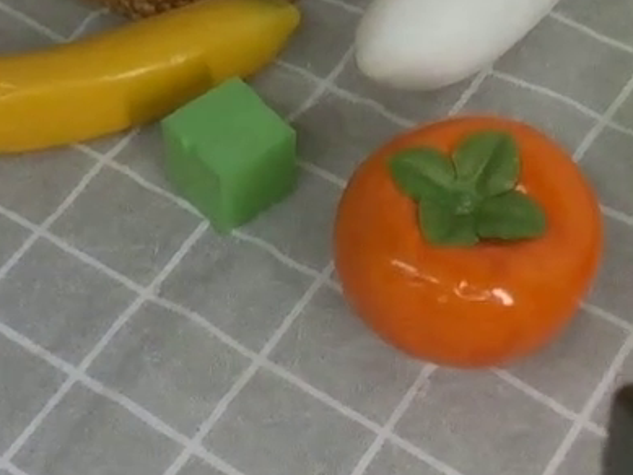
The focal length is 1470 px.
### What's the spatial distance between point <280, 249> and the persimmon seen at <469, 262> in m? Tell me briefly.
Approximately 0.090 meters.

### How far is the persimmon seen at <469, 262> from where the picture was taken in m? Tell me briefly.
Depth: 0.465 meters.

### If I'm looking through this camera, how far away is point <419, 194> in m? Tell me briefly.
Maybe 0.477 meters.

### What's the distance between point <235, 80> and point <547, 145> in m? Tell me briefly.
About 0.113 meters.

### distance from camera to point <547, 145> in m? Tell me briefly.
Point <547, 145> sits about 0.498 meters away.

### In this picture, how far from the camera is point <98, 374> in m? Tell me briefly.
The depth is 0.501 meters.

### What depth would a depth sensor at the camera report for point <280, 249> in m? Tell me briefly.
The camera is 0.532 meters from point <280, 249>.

